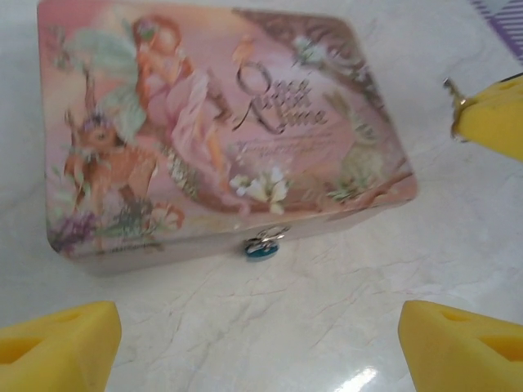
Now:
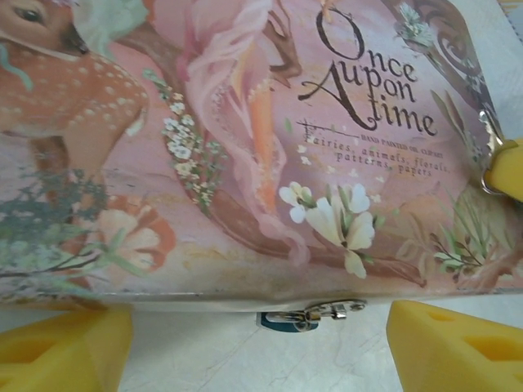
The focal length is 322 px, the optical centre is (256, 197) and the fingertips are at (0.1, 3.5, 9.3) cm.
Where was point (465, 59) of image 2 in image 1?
[350, 58]
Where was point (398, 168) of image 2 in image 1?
[300, 151]
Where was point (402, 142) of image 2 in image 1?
[302, 134]
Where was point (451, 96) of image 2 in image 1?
[338, 91]
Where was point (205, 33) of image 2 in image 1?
[175, 113]
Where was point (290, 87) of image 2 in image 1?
[227, 125]
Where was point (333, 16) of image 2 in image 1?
[247, 69]
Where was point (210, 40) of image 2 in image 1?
[179, 115]
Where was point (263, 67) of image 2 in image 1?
[209, 119]
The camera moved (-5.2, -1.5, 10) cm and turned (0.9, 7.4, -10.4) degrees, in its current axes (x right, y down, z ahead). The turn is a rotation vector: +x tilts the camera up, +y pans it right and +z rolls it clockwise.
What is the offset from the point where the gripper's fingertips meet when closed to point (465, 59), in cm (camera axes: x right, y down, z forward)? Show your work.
In image 1: (350, 58)
Lens distortion: small
Corrected for the turn = (350, 58) rotated by (-0.9, -7.4, 10.4) degrees = (328, 83)
Parallax in x = 328 - 465 = -137 px
Pixels from centre = 328 - 256 = 72 px
Depth = (focal length * move right - pixels from centre * move ahead) / parallax = (322 * (-5.2) - 72 * 10) / (-137) = (-1674.4 - 720) / (-137) = -2394.4 / (-137) = 17.5 cm
Right of the camera ~ 11.5 cm
Down from the camera ~ -7.6 cm
From the fingertips = (right, down, depth) - fingertips = (11.5, -7.6, 17.5) - (0.1, 3.5, 9.3) = (11.4, -11.1, 8.2) cm
Between the fingers? no
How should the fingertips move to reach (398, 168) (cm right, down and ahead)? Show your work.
In image 1: (300, 151)
Lens distortion: small
Corrected for the turn = (300, 151) rotated by (-0.9, -7.4, 10.4) degrees = (265, 161)
Parallax in x = 265 - 398 = -133 px
Pixels from centre = 265 - 256 = 9 px
Depth = (focal length * move right - pixels from centre * move ahead) / parallax = (322 * (-5.2) - 9 * 10) / (-133) = (-1674.4 - 90) / (-133) = -1764.4 / (-133) = 13.3 cm
Right of the camera = (x - centre x) * depth / focal length = (398 - 256) * 13.3 / 322 = 5.9 cm
Down from the camera = (y - centre y) * depth / focal length = (168 - 197) * 13.3 / 322 = -1.2 cm
From the fingertips = (right, down, depth) - fingertips = (5.9, -1.2, 13.3) - (0.1, 3.5, 9.3) = (5.8, -4.7, 4.0) cm
Between the fingers? no
